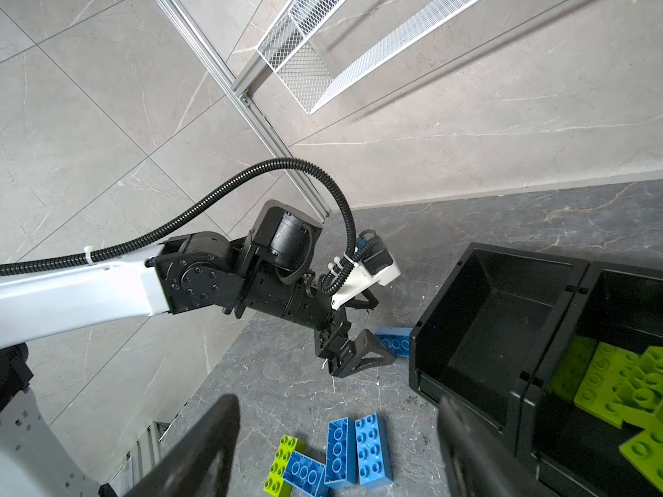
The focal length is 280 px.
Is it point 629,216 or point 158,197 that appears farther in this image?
point 158,197

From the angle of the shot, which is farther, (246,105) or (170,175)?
(246,105)

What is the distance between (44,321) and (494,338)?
18.33 inches

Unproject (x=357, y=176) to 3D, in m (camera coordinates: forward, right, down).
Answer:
(0.753, 0.071, -0.183)

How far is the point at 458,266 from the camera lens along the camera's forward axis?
334mm

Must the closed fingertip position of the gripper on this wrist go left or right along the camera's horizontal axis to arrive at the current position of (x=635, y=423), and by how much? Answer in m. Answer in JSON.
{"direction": "right", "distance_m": 0.229}

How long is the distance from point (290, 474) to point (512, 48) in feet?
2.006

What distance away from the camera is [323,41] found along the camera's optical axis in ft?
1.759

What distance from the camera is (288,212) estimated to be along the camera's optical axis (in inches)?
11.76

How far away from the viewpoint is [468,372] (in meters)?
0.321

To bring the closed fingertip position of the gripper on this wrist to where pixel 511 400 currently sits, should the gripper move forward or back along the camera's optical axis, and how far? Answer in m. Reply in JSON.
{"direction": "forward", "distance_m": 0.123}

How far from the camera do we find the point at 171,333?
28.79 inches

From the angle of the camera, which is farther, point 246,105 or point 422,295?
point 246,105

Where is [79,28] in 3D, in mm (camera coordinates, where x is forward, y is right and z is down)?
(608, -535, -440)

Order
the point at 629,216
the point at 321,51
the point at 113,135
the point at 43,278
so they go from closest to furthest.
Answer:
the point at 43,278 < the point at 629,216 < the point at 321,51 < the point at 113,135

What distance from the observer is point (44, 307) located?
0.853 ft

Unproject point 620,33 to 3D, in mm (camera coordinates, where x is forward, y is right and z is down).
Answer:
(303, 325, -227)

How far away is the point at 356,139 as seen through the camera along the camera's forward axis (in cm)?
66.5

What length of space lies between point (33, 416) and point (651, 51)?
799mm

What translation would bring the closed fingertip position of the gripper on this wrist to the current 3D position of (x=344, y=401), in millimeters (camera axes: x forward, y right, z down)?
(314, 18, 161)

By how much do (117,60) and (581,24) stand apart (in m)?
0.861

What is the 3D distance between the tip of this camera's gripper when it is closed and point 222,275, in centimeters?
22.6

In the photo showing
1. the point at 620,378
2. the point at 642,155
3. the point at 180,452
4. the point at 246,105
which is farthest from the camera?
the point at 246,105

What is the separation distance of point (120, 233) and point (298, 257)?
580 mm

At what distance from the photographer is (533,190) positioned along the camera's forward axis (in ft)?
1.497

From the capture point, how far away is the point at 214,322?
79.2cm

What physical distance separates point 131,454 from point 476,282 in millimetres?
845
